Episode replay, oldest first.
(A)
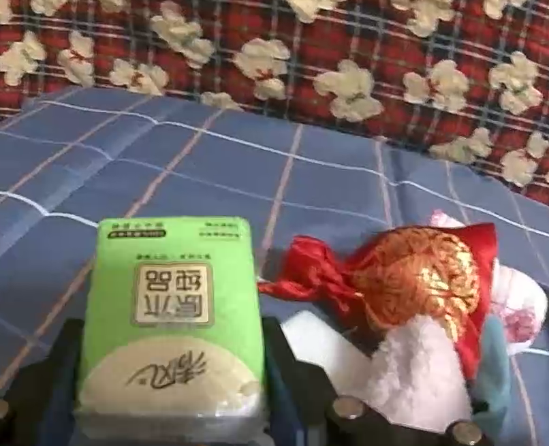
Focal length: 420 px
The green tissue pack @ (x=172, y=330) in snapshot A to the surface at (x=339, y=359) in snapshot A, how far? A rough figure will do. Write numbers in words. Ninety millimetres.
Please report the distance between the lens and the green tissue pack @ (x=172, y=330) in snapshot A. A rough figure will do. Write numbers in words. One hundred three millimetres.
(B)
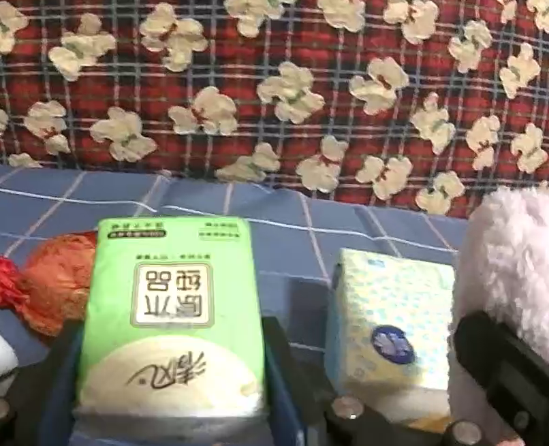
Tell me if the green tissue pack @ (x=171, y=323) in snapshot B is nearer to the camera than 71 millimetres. Nope.
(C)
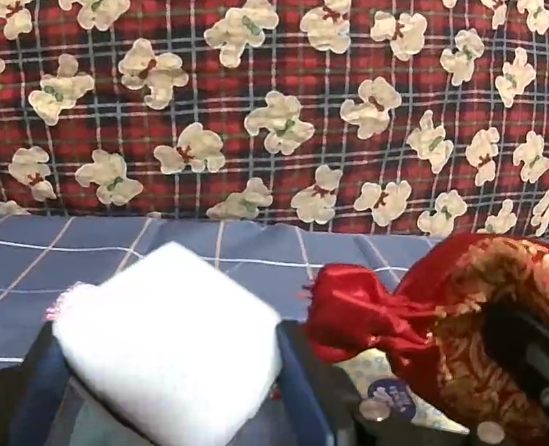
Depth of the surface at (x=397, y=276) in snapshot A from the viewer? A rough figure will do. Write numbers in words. One hundred ninety-five millimetres.
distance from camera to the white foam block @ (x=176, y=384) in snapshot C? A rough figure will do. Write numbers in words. Ninety-six millimetres.
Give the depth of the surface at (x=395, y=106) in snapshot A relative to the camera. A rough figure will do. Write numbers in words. Four hundred thirty-seven millimetres.
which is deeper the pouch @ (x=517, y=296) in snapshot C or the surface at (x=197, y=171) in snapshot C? The surface at (x=197, y=171) in snapshot C.
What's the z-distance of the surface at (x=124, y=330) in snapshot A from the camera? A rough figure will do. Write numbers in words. One hundred millimetres.
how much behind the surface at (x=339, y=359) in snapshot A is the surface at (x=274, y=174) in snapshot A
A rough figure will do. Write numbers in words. One hundred eighty-seven millimetres.
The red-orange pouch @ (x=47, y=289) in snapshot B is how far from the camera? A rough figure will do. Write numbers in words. Two hundred one millimetres.
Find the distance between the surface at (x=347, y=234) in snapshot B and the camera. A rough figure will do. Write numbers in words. Four hundred forty-five millimetres.
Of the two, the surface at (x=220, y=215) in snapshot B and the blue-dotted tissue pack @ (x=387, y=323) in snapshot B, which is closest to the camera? The blue-dotted tissue pack @ (x=387, y=323) in snapshot B.
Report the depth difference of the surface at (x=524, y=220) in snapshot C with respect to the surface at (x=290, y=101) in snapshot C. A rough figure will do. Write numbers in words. One hundred twenty-two millimetres.
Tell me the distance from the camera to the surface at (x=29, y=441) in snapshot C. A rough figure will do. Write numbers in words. Sixty-six millimetres.
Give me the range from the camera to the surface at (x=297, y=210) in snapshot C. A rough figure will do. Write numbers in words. Five hundred nine millimetres.
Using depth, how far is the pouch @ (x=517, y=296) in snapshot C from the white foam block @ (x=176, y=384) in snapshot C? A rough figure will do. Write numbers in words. One hundred two millimetres.
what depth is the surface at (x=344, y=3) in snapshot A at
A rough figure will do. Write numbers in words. Three hundred seventy-four millimetres.
